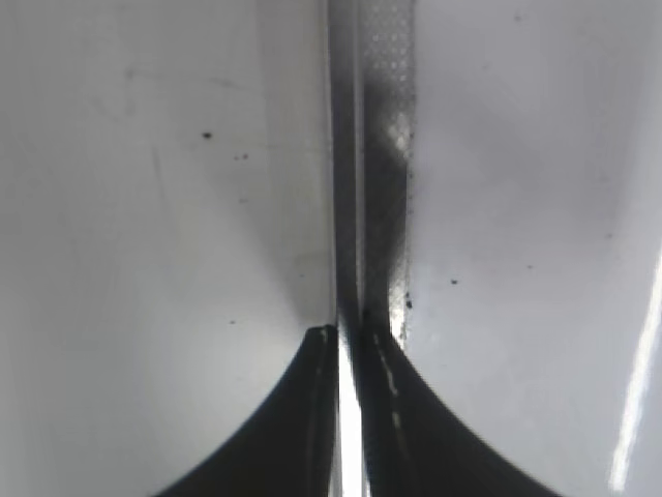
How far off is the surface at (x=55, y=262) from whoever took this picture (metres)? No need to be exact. 0.12 metres
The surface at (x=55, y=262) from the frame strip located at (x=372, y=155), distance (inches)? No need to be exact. 3 inches
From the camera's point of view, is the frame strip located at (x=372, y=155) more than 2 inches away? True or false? true
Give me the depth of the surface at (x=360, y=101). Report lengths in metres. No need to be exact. 0.11 metres
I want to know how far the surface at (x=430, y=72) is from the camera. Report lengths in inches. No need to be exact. 4 inches
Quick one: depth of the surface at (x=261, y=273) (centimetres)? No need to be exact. 13 centimetres
